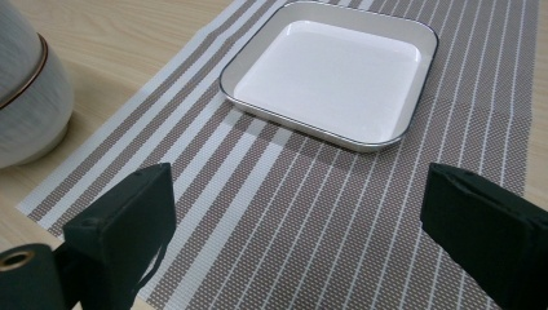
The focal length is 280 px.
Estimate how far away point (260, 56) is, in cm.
26.4
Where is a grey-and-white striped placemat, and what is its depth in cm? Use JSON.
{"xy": [299, 237], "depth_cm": 17.0}
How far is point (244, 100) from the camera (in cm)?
23.6
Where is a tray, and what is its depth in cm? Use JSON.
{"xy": [326, 74], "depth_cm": 24.5}
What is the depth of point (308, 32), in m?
0.28
